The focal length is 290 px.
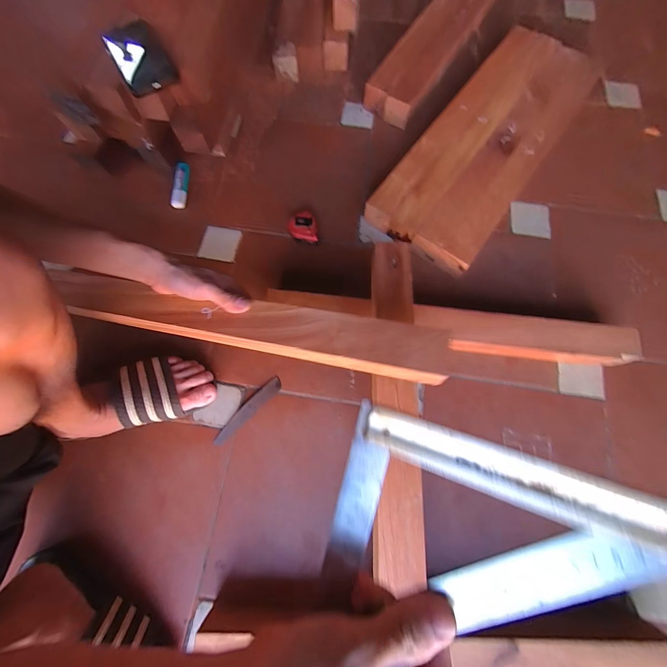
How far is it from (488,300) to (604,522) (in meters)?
0.47

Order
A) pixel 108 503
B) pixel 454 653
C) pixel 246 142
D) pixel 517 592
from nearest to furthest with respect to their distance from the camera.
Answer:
1. pixel 517 592
2. pixel 454 653
3. pixel 108 503
4. pixel 246 142

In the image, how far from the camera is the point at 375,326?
0.34 meters

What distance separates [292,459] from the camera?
0.47 metres

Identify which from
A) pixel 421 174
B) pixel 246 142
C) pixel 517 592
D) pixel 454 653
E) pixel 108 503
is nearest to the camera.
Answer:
pixel 517 592

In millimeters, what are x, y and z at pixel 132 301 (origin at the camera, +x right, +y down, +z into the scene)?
(-282, -44, 406)

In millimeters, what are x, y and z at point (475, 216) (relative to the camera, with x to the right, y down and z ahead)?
(262, -216, 532)

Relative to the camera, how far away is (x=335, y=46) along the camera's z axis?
647 millimetres

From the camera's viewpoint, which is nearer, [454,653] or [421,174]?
[454,653]

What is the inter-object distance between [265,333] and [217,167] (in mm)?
465

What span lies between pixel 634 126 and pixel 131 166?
114.2cm

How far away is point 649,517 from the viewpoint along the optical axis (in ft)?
0.46

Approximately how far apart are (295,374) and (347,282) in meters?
0.20

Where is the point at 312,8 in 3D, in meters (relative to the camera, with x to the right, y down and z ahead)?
(-0.049, -0.744, 0.660)

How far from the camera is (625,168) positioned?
64.0 cm

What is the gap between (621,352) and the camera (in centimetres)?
46.2

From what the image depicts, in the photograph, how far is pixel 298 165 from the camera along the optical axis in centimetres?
63.9

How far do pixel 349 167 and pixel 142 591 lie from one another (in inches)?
32.69

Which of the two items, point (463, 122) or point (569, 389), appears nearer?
point (569, 389)

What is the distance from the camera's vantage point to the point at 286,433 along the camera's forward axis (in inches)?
19.07

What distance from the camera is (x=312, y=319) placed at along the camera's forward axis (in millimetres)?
357

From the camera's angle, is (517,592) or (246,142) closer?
(517,592)

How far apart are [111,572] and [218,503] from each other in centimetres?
17.8
